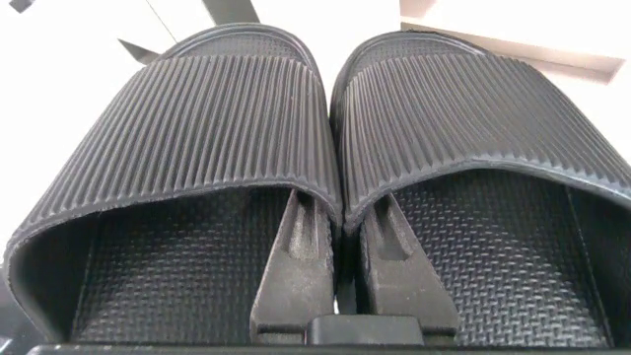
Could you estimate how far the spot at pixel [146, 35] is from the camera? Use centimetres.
74.1 cm

